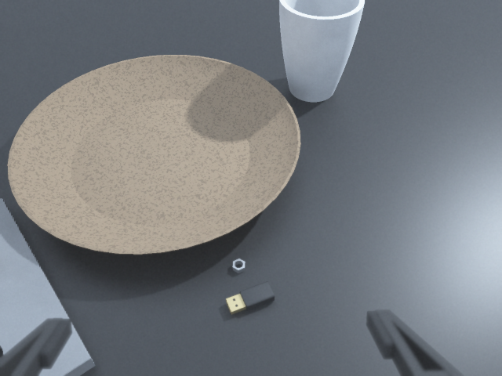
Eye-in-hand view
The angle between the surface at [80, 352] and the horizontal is 0°.
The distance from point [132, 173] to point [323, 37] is 224 millimetres.
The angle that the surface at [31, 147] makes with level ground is 31°.
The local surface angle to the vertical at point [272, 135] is 62°.
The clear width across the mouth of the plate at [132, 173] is 265 millimetres.
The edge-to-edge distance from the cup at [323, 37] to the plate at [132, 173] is 27 millimetres.
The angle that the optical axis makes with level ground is 48°.
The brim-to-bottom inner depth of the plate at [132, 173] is 26 millimetres.
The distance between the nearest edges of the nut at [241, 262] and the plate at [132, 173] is 26 millimetres.
